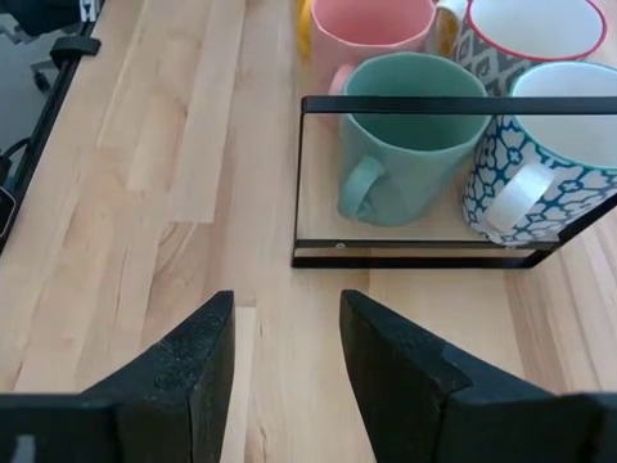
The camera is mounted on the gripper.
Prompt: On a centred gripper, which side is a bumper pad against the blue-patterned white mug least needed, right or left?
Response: left

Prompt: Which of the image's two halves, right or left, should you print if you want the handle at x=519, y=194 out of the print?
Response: left

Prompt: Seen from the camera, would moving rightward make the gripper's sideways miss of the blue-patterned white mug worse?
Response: no

